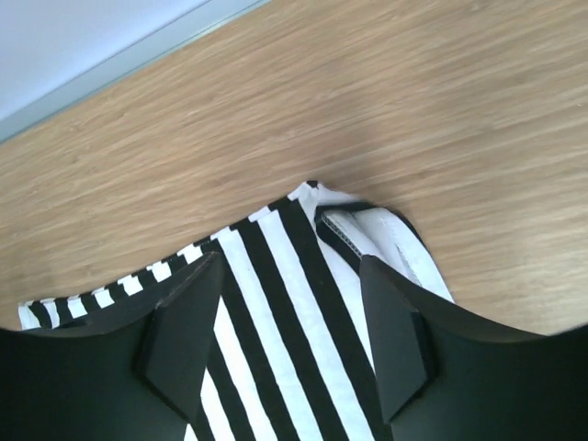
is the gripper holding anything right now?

nothing clearly gripped

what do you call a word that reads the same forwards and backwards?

a palindrome

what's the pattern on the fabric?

black and white stripes

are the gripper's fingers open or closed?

the gripper is open, with a gap between its fingers.

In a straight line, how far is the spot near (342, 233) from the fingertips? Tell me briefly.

My estimate: 103mm.

